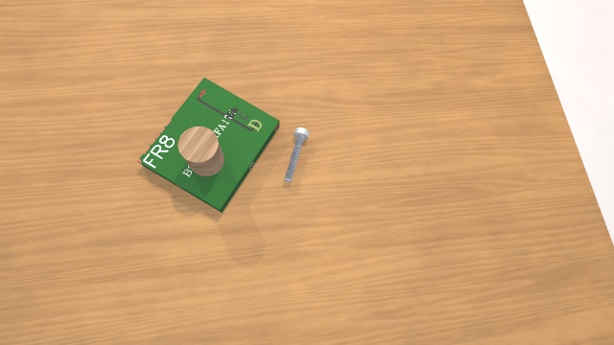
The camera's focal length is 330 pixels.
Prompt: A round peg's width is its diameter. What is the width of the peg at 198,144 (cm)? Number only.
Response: 2.5

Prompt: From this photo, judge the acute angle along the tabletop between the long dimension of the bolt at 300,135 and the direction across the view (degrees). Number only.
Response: 75

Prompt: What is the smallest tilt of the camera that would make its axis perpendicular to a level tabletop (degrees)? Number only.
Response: 18

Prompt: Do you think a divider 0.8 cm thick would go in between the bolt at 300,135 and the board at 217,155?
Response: Yes

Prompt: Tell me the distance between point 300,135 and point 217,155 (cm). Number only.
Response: 7.2

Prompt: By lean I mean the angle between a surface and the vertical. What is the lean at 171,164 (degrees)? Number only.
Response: 90

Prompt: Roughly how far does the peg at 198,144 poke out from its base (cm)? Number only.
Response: 3.3

